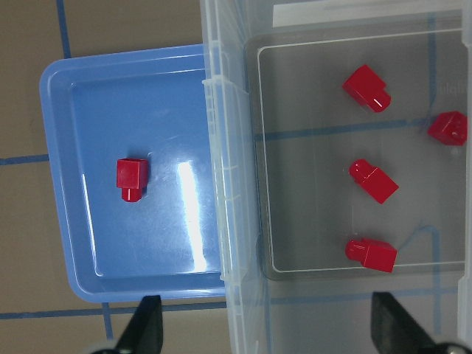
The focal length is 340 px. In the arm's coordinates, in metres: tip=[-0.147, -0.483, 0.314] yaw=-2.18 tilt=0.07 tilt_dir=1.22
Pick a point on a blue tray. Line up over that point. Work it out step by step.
Blue tray: at (113, 107)
Spot straight below the gripper: (263, 191)
Gap right in the picture ~ -0.207 m
Gap up in the picture ~ 0.117 m
Picture right, in the arm's axes = (cos(yaw), sin(yaw)) = (cos(-2.18), sin(-2.18)) = (-0.572, -0.820)
Picture up, in the arm's axes = (-sin(yaw), cos(yaw)) = (0.820, -0.572)
Move = gap right * picture right + gap up * picture up = -0.207 * (-0.572, -0.820) + 0.117 * (0.820, -0.572) = (0.214, 0.103) m
Goal = tip + move = (-0.147, -0.483) + (0.214, 0.103) = (0.067, -0.380) m
Distance to move = sqrt(0.214**2 + 0.103**2) = 0.237 m
Lined up before moving (within 0.02 m)? 0.237 >= 0.02, so no
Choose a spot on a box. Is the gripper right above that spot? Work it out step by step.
Box: at (287, 130)
Spot straight below the gripper: (263, 191)
Gap right in the picture ~ 0.033 m
Gap up in the picture ~ 0.083 m
Picture right, in the arm's axes = (cos(yaw), sin(yaw)) = (cos(-2.18), sin(-2.18)) = (-0.572, -0.820)
Picture up, in the arm's axes = (-sin(yaw), cos(yaw)) = (0.820, -0.572)
Move = gap right * picture right + gap up * picture up = 0.033 * (-0.572, -0.820) + 0.083 * (0.820, -0.572) = (0.049, -0.075) m
Goal = tip + move = (-0.147, -0.483) + (0.049, -0.075) = (-0.098, -0.558) m
Distance to move = sqrt(0.049**2 + (-0.075)**2) = 0.090 m
Lined up (within 0.02 m)? 0.090 >= 0.02, so no
